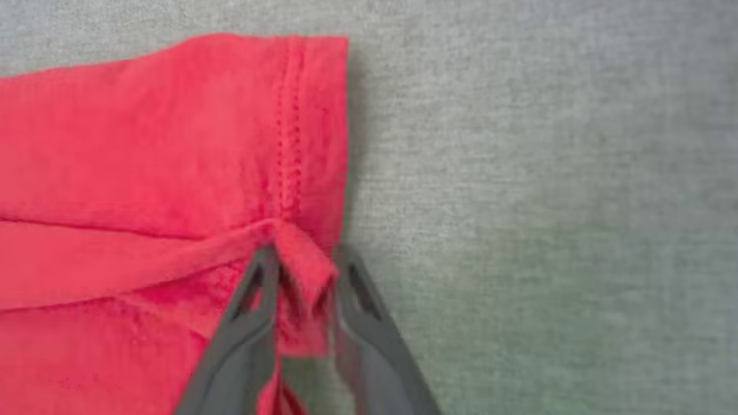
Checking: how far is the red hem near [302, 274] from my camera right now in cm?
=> 9.5cm.
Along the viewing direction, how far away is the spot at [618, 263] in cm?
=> 11.1cm.
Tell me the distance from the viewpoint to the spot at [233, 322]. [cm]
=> 7.5cm.
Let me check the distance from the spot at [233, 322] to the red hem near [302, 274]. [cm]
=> 2.3cm.
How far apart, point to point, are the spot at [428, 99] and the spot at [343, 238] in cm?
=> 4.4cm.
